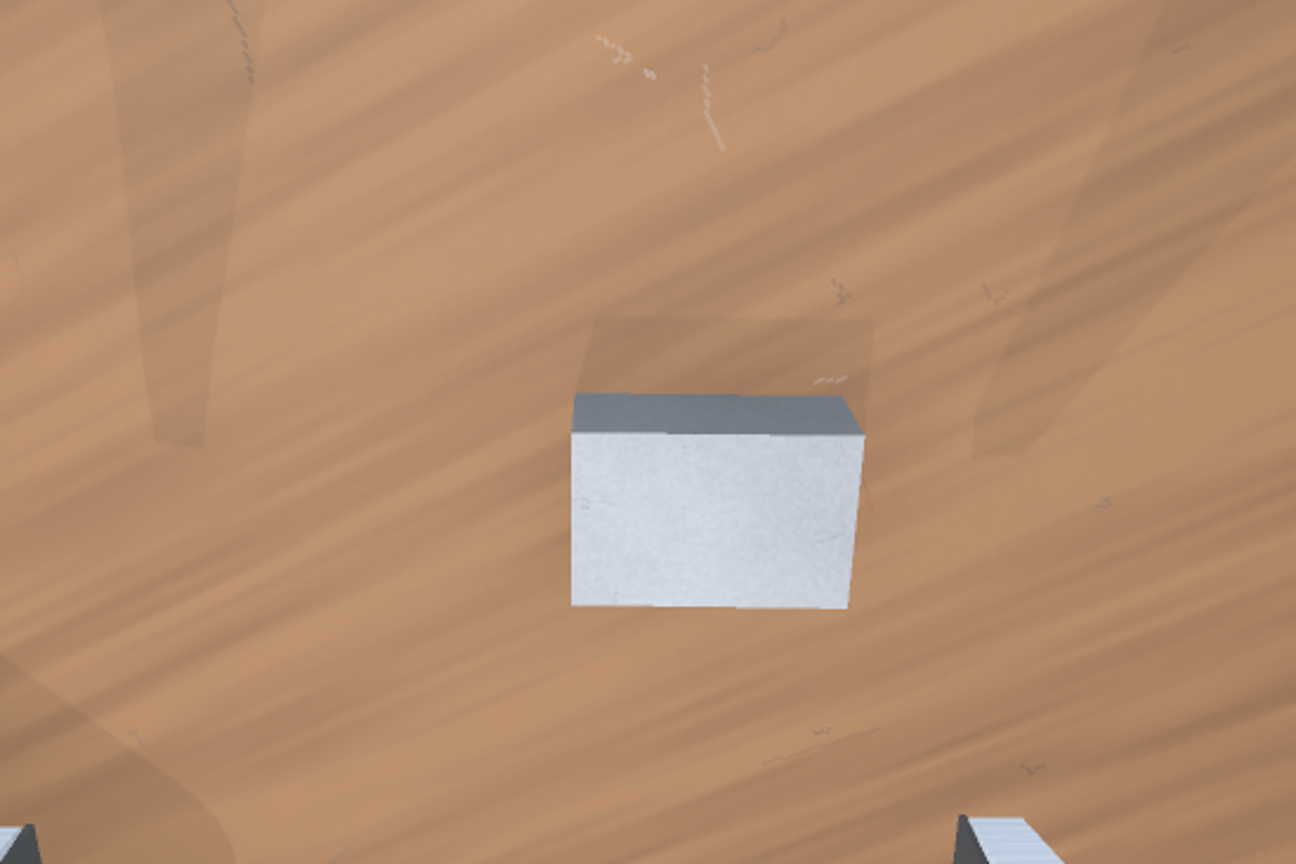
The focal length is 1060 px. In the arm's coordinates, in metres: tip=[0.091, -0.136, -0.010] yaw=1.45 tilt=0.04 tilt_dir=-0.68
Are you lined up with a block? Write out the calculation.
Block: at (714, 499)
Going straight down, the gripper lands at: (523, 632)
Gap right in the picture ~ 0.024 m
Gap up in the picture ~ 0.027 m
Picture right, in the arm's axes = (cos(yaw), sin(yaw)) = (cos(1.45), sin(1.45)) = (0.121, 0.993)
Picture up, in the arm's axes = (-sin(yaw), cos(yaw)) = (-0.993, 0.121)
Move = gap right * picture right + gap up * picture up = 0.024 * (0.121, 0.993) + 0.027 * (-0.993, 0.121) = (-0.024, 0.027) m
New position = tip + move = (0.091, -0.136) + (-0.024, 0.027) = (0.067, -0.109) m
Distance to move = sqrt((-0.024)**2 + 0.027**2) = 0.036 m
Lined up (within 0.02 m)? 0.036 >= 0.02, so no
